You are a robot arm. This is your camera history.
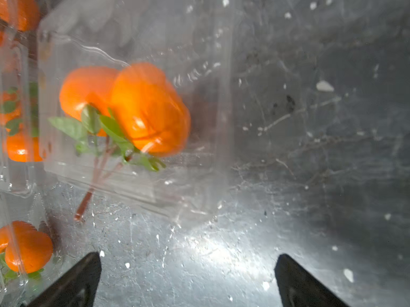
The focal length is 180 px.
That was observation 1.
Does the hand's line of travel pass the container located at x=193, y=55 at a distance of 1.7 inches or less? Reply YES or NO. NO
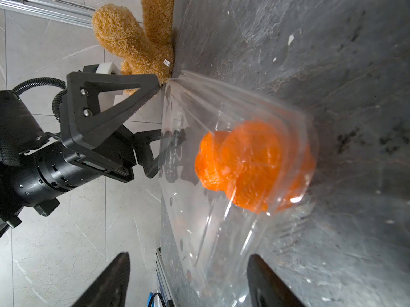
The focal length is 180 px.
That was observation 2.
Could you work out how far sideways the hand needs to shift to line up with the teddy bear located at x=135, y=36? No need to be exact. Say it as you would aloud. four inches to the left
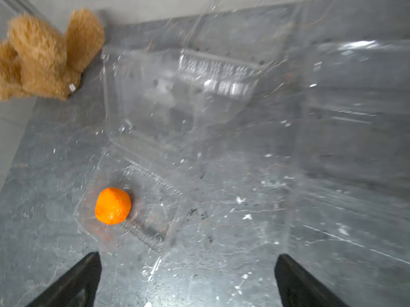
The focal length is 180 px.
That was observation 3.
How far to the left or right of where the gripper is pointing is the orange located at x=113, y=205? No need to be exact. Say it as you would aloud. five inches to the left
